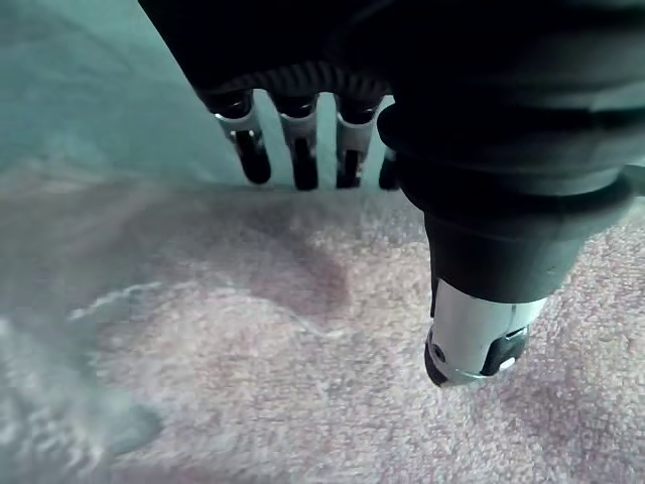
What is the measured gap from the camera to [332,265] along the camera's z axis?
0.136 meters

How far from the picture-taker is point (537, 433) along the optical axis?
12.0 cm

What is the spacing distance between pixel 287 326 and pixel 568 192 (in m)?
0.104

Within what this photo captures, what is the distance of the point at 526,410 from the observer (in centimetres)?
12.3

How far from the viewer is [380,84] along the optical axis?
6.8cm

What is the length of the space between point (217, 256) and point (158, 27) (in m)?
0.082

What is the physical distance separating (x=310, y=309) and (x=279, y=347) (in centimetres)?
2.0

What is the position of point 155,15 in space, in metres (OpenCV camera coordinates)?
(-0.043, -0.058, 0.075)

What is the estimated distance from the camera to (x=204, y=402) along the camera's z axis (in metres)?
0.118

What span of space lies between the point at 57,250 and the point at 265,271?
88 millimetres

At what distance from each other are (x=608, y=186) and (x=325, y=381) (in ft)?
0.352

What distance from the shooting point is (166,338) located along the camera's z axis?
0.402 feet

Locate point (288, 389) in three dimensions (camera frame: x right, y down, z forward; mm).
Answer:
(-17, 54, 121)

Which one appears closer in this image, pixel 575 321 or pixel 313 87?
pixel 313 87

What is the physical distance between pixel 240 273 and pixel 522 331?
10.4 cm

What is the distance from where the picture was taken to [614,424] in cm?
11.9

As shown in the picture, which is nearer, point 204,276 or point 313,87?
point 313,87

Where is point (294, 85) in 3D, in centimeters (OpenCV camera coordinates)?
(-1.0, -4.7, 8.6)

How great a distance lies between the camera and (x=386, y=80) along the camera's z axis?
0.062 m

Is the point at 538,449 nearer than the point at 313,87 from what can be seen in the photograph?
No

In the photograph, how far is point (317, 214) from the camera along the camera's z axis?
14.4 cm
